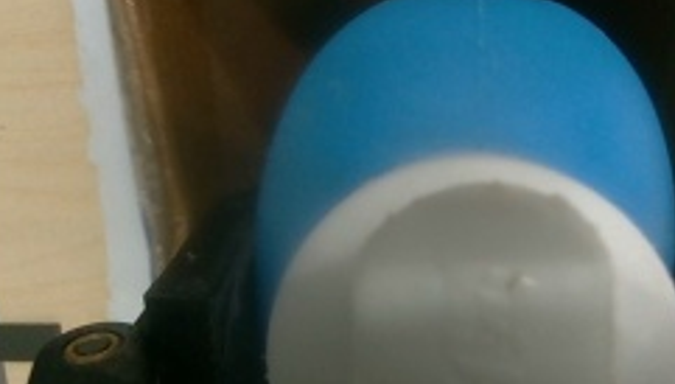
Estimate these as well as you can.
Input: Say the depth of the spot at pixel (x=186, y=133).
Output: The camera is 4.4 inches from the spot at pixel (x=186, y=133).
Input: Say the depth of the spot at pixel (x=214, y=208).
Output: The camera is 3.8 inches from the spot at pixel (x=214, y=208).
Input: Say the depth of the spot at pixel (x=553, y=351).
Output: The camera is 2.3 inches from the spot at pixel (x=553, y=351).
Input: Say the depth of the spot at pixel (x=189, y=304).
Output: The camera is 2.8 inches from the spot at pixel (x=189, y=304).
Input: Say the depth of the spot at pixel (x=667, y=12).
Output: The camera is 4.4 inches from the spot at pixel (x=667, y=12).
